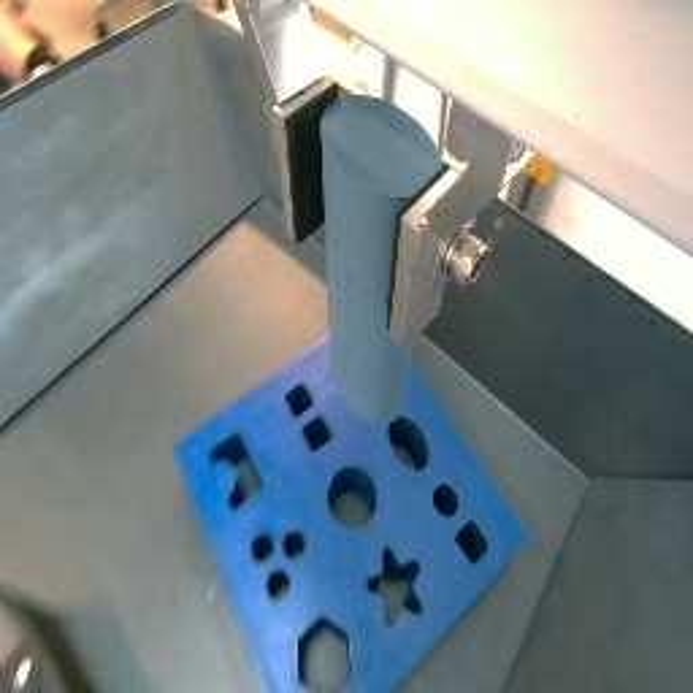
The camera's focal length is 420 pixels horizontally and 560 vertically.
**Question:** Can you tell how far the spot at pixel column 161, row 404 is from the camera? I need it in cm. A rough figure will do. Don't use digits.
**Answer:** forty-six centimetres

**Question:** I want to know how far the spot at pixel column 285, row 345 is from the camera. I need it in cm. A rough figure will do. Don't use digits.
**Answer:** fifty centimetres

**Question:** At what distance from the camera does the spot at pixel column 588, row 293 appear? I need it in cm. A rough figure will do. Don't use digits.
**Answer:** thirty-seven centimetres

**Question:** Tell me the distance from the viewpoint to the spot at pixel column 642, row 596. I need it in cm. A rough figure will do. Don't use digits.
**Answer:** thirty-three centimetres

**Question:** What distance separates the spot at pixel column 385, row 615 from the camera? I need it in cm. A rough figure will do. Don't use digits.
**Answer:** thirty-seven centimetres

**Question:** Is the spot at pixel column 299, row 320 or is the spot at pixel column 504, row 656 the farther one from the camera?
**Answer:** the spot at pixel column 299, row 320

**Question:** What distance is there between the spot at pixel column 285, row 345 and the spot at pixel column 504, row 656? I need it in cm. A rough figure will do. Don't use digits.
**Answer:** thirty-two centimetres

